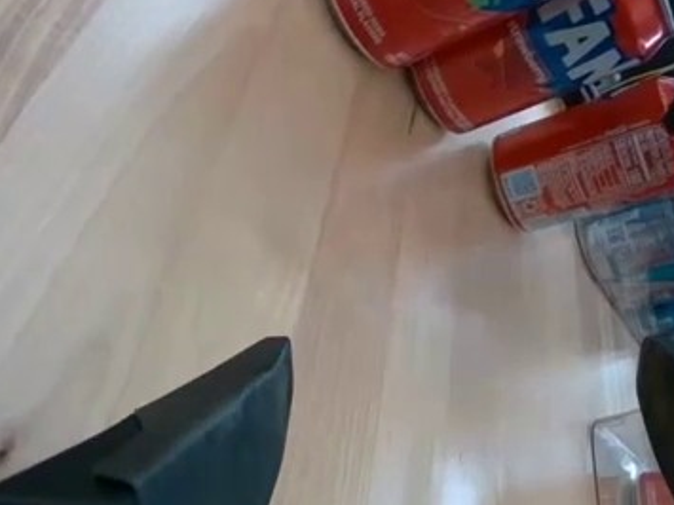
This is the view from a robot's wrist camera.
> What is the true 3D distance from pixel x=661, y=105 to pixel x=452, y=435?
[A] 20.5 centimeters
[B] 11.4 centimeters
A
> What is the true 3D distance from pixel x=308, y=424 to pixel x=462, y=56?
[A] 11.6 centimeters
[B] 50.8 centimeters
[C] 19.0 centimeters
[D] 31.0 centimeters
C
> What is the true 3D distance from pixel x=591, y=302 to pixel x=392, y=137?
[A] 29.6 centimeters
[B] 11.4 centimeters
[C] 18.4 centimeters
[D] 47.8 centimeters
A
